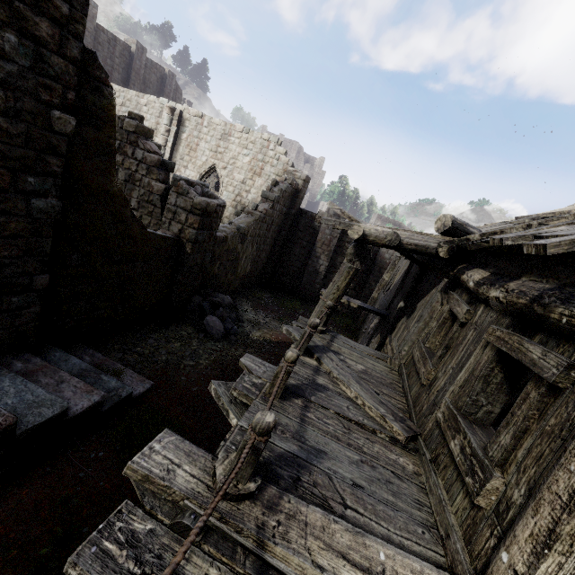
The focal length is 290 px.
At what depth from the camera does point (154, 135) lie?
20250 millimetres

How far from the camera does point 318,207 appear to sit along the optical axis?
7769 centimetres

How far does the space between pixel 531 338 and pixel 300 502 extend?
2.86 m

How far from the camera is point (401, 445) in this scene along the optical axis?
395 centimetres

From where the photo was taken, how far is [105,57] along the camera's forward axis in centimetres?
2347

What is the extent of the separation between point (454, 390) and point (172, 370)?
21.6 ft

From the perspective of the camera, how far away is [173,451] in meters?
2.75

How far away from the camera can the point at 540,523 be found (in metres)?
1.87

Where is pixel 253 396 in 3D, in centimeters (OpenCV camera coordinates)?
(-46, 149, 392)

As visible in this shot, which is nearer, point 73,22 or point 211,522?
point 211,522

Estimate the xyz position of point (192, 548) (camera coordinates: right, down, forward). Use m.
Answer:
(-0.73, 2.01, 2.21)

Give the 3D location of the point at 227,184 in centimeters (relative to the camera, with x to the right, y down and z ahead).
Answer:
(-399, -688, 1922)

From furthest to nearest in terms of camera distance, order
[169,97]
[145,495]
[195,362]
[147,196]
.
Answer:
[169,97] → [147,196] → [195,362] → [145,495]

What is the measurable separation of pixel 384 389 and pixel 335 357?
1068 millimetres

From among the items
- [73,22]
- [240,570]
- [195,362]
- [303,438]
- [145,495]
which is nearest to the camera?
[240,570]

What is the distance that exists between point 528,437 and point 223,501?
2642 millimetres

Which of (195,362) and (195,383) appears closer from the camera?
(195,383)

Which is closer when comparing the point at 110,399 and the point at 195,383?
the point at 110,399

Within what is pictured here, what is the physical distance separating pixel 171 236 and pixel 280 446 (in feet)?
24.5

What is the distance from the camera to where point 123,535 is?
2.13 meters

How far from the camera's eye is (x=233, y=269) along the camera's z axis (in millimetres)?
14047

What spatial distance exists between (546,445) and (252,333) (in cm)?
1006

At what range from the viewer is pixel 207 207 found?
9.23 metres
